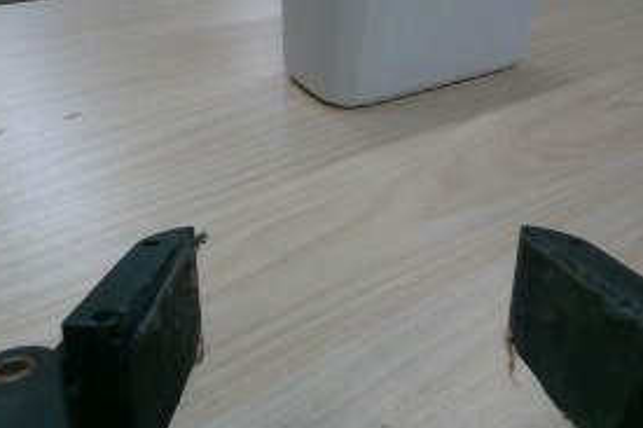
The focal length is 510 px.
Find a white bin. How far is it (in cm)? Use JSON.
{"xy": [408, 12], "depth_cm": 23.9}
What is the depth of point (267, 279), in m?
0.170
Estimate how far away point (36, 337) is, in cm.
14.6
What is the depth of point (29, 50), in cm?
30.9
